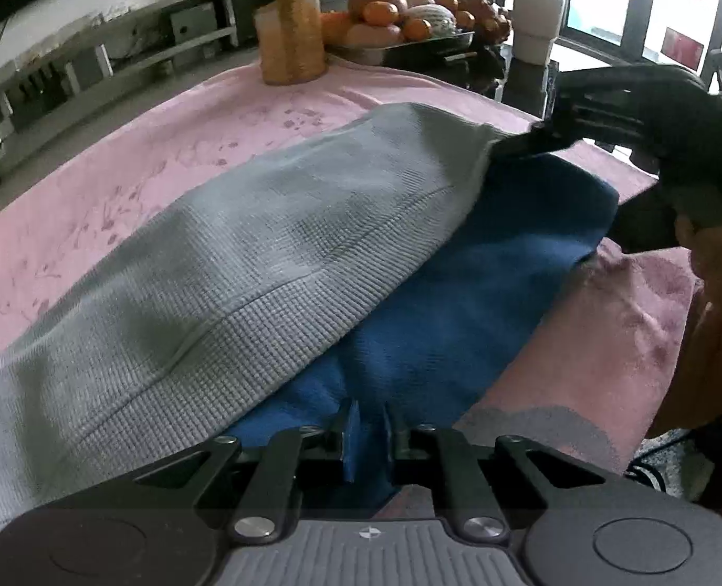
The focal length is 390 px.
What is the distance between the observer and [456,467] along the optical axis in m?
0.077

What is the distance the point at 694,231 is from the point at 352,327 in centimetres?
19.6

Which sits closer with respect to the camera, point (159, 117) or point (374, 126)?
point (374, 126)

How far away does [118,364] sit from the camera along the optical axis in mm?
155

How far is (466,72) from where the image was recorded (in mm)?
521

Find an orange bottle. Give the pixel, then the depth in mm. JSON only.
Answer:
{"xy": [292, 30], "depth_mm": 387}

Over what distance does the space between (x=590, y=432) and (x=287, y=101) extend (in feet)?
1.397

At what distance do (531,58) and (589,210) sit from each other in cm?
46.2

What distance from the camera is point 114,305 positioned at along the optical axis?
7.00 inches

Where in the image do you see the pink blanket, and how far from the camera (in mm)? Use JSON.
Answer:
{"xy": [158, 161], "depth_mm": 346}

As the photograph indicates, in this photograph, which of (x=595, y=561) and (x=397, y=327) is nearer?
(x=595, y=561)

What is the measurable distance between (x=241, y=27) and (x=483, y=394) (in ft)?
7.926

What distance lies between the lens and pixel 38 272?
258mm

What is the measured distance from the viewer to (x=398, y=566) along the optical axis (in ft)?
0.155

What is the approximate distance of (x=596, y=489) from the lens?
6.0cm

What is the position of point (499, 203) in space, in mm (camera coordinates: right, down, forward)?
(86, -57, 230)

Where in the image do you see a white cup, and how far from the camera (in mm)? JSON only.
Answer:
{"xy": [536, 19], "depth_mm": 447}

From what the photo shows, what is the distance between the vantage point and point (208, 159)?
1.094 feet

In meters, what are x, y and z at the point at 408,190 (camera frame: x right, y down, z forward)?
(0.028, -0.062, 0.229)

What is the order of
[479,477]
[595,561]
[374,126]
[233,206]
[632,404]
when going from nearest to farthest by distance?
[595,561]
[479,477]
[632,404]
[233,206]
[374,126]
